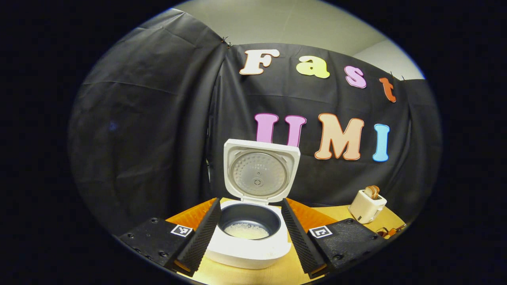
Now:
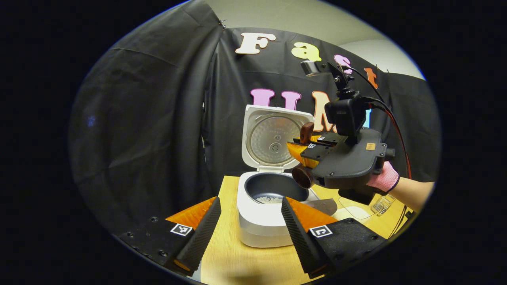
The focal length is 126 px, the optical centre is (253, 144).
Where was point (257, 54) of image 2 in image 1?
[260, 74]
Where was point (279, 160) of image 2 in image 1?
[263, 193]
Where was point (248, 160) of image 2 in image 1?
[232, 190]
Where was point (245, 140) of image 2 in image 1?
[227, 174]
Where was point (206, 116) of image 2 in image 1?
[210, 140]
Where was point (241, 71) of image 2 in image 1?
[245, 94]
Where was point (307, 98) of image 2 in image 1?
[313, 122]
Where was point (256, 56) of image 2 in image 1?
[259, 76]
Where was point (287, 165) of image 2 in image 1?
[272, 198]
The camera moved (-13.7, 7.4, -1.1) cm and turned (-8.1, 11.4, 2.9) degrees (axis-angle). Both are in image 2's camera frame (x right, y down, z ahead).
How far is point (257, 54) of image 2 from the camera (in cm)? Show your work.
In image 1: (260, 74)
Lens distortion: too large to triangulate
Depth by eye ≈ 64.0 cm
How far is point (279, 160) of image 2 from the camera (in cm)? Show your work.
In image 1: (263, 193)
Lens distortion: too large to triangulate
Depth by eye ≈ 45.3 cm
